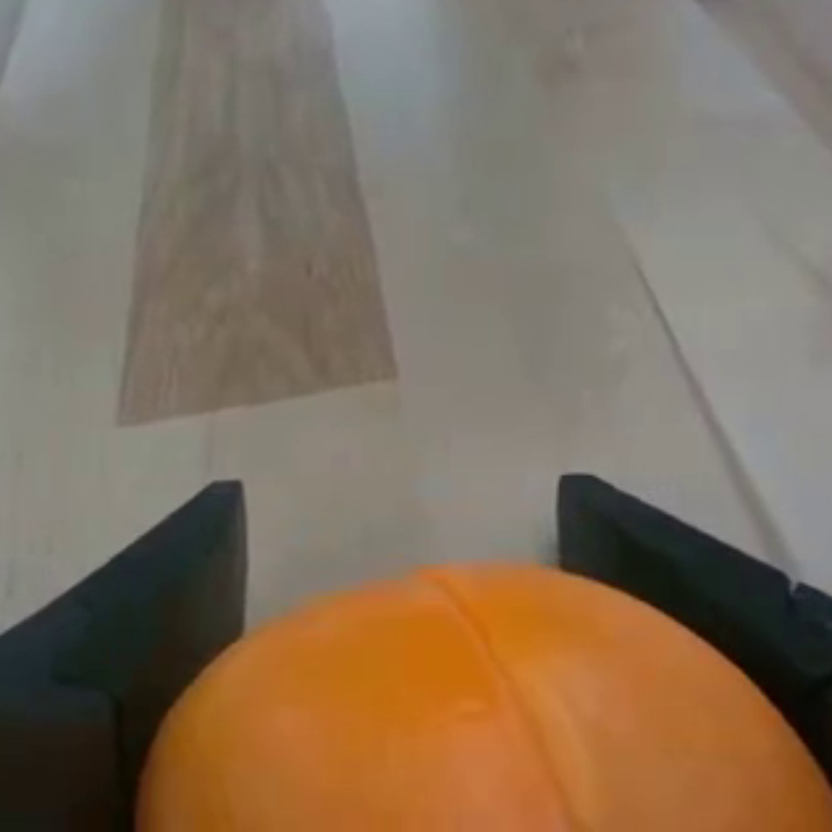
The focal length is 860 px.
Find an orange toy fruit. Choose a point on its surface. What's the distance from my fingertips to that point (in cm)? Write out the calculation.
Where the fingertips would meet: pixel (407, 512), depth ≈ 10.9 cm
Orange toy fruit: pixel (473, 696), depth ≈ 5.5 cm
Ahead = object depth − fingertip depth = 5.5 − 10.9 = -5.4 cm
Right of the fingertips ≈ -0.1 cm
Down from the fingertips ≈ 0.3 cm
Distance = √(ahead² + right² + down²) = √((-5.4)² + (-0.1)² + 0.3²) = 5.4 cm
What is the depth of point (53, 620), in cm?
6.9
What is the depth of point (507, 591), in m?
0.065
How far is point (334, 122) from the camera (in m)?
0.185
